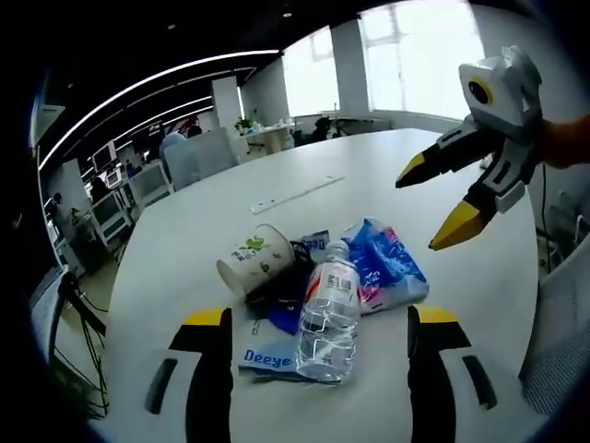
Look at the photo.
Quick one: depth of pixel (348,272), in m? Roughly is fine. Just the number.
0.20
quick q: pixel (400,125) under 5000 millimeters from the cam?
yes
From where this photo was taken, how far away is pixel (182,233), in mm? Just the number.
428
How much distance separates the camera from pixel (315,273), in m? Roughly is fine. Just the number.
0.20
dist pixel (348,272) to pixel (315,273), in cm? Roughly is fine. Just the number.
3
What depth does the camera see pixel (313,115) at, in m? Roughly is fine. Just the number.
2.64
